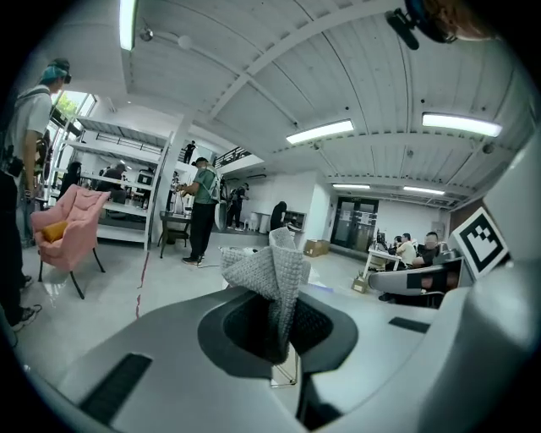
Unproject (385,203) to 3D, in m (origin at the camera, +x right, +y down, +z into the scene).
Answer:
(4.230, -0.573, 3.869)

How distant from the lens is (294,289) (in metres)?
0.07

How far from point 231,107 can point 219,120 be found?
581mm

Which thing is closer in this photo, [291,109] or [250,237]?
[291,109]

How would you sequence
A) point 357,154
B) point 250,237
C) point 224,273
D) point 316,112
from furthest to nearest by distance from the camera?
point 250,237
point 357,154
point 316,112
point 224,273

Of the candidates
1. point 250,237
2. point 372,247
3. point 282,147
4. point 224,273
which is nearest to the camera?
point 224,273

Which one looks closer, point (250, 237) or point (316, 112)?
point (316, 112)

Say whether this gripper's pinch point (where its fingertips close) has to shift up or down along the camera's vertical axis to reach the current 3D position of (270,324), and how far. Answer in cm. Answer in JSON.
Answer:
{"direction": "down", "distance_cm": 2.8}

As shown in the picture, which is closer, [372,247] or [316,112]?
[316,112]

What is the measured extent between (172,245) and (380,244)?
4164mm

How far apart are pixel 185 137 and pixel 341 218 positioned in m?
5.77

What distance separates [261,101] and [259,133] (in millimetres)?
964

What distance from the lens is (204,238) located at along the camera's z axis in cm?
190.6

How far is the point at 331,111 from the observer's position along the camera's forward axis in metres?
1.62

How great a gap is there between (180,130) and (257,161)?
99.41 inches

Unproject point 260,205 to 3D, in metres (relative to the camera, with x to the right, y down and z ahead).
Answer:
(-0.486, -0.537, 5.022)

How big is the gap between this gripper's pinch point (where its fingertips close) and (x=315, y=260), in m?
3.57

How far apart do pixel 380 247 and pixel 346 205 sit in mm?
3207

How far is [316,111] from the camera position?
1.71m

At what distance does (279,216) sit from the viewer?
3.57 metres

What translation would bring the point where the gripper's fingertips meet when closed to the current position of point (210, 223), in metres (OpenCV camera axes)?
(-0.965, 0.025, 1.747)

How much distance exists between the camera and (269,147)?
3306 millimetres

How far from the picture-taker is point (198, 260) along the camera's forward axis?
1730 mm

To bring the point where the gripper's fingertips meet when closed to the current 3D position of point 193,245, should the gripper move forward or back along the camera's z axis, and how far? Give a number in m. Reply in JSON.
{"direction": "forward", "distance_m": 1.557}

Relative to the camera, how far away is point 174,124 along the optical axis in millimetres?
2502

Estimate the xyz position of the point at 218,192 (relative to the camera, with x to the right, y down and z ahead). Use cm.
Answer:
(-78.3, -37.8, 173.6)

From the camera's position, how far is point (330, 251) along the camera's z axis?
15.898 ft
